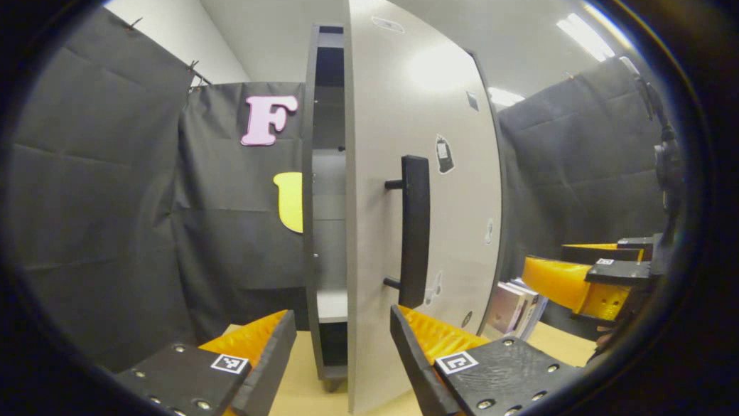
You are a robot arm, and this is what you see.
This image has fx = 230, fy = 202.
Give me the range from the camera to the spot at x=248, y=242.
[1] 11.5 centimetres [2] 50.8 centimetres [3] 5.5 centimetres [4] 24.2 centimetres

2

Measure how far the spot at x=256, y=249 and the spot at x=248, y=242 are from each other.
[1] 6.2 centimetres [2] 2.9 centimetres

2

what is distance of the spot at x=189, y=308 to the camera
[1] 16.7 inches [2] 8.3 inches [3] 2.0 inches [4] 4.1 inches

1

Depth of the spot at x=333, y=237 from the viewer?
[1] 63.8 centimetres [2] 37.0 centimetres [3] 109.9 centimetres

2

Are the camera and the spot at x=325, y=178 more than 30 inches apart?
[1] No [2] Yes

1

